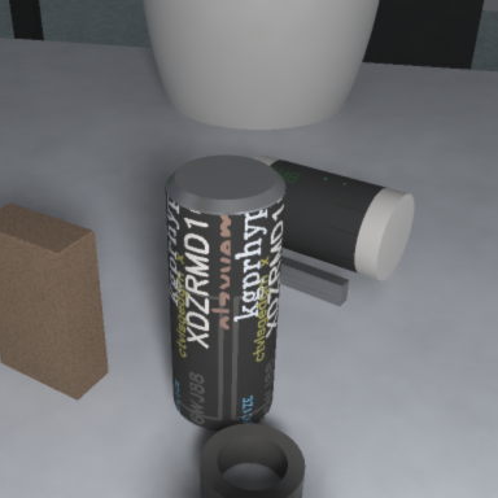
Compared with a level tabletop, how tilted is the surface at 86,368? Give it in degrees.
around 90 deg
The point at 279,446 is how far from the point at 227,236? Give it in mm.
around 105 millimetres
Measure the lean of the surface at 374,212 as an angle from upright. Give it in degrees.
around 54 deg
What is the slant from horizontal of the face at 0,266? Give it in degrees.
around 90 deg
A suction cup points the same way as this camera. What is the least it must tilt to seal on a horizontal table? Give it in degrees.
around 58 deg
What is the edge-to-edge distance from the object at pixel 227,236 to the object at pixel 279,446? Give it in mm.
around 10 millimetres
